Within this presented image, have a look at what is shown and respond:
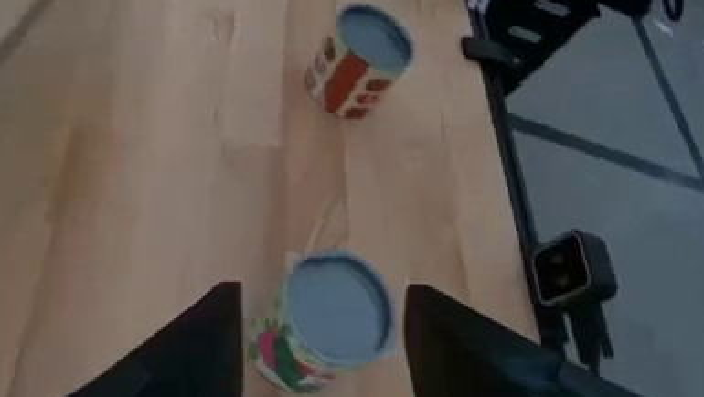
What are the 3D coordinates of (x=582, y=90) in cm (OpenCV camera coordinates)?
(78.7, -37.2, 216.0)

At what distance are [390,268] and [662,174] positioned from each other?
1976 mm

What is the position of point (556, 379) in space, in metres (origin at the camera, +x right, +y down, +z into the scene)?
(0.024, 0.021, 0.072)

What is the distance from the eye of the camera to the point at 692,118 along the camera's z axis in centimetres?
240.8

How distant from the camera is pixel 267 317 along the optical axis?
1.009 ft

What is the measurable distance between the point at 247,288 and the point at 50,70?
0.616 ft

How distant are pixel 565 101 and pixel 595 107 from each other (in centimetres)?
13.7

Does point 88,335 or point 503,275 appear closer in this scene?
point 88,335

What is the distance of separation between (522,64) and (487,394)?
79.0 cm

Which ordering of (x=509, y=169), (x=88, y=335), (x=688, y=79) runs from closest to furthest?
(x=88, y=335) < (x=509, y=169) < (x=688, y=79)

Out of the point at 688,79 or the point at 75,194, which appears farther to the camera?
the point at 688,79

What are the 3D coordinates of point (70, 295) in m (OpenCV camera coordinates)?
(-0.148, 0.051, 0.295)

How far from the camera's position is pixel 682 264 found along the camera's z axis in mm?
1890

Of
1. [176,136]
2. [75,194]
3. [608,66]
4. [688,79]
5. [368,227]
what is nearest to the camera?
[75,194]

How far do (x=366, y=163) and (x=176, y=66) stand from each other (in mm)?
154

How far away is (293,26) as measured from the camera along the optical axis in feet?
1.605

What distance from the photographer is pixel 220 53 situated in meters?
0.435

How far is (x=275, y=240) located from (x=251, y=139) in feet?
0.254

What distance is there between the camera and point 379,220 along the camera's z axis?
0.422 metres

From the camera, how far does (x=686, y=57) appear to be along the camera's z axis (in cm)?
265.7

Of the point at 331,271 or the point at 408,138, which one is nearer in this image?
the point at 331,271

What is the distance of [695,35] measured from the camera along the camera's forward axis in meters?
2.817

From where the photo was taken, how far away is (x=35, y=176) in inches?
12.55
